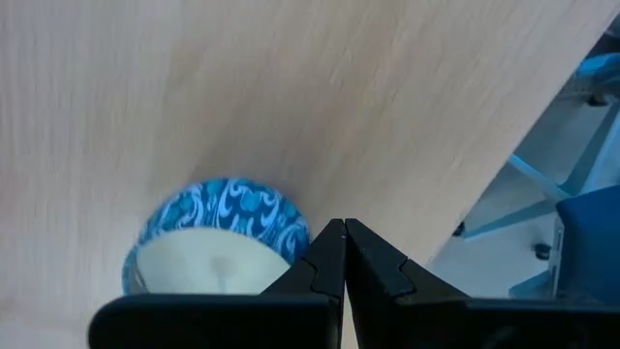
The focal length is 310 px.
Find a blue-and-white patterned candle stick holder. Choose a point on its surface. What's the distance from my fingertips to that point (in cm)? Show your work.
Where the fingertips would meet: pixel (342, 232), depth ≈ 11.0 cm
Blue-and-white patterned candle stick holder: pixel (233, 216), depth ≈ 9.3 cm
Ahead = object depth − fingertip depth = 9.3 − 11.0 = -1.7 cm
Right of the fingertips ≈ -3.3 cm
Down from the fingertips ≈ -0.8 cm
Total distance = √(ahead² + right² + down²) = √((-1.7)² + (-3.3)² + (-0.8)²) = 3.8 cm
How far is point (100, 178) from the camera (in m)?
0.121
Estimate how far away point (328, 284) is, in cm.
6.2
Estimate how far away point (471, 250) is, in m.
1.289
